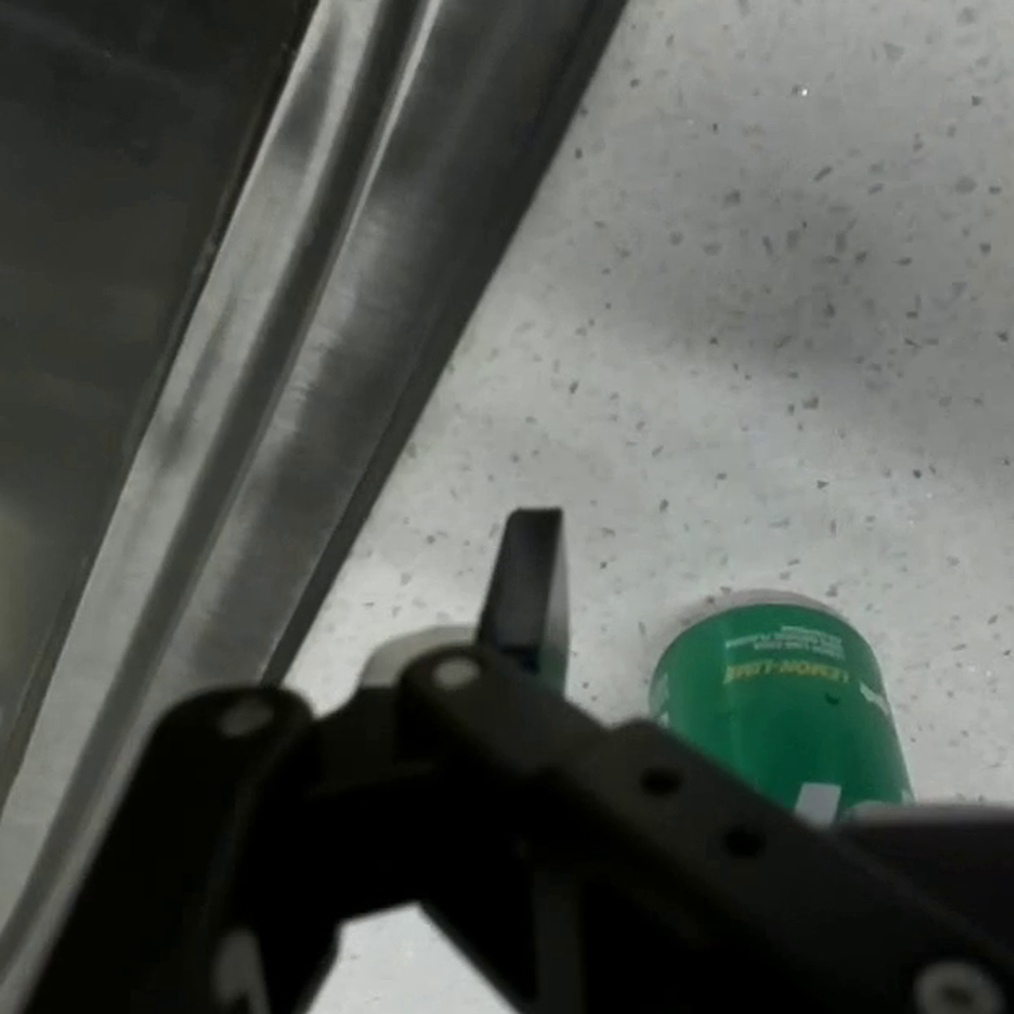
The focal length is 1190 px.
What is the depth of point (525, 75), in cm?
22.1
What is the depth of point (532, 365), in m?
0.252
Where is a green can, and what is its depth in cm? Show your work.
Pixel: (763, 678)
Edge pixels: (686, 628), (907, 776)
Size in pixels = sqrt((907 - 686)**2 + (776 - 628)**2) = 266 px
Actual size ~ 6.1 cm
Depth = focal length * actual size / size in pixels = 1190 * 6.1 / 266 = 27.3 cm
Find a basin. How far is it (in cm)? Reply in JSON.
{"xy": [90, 113], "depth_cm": 35.1}
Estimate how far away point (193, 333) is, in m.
0.250
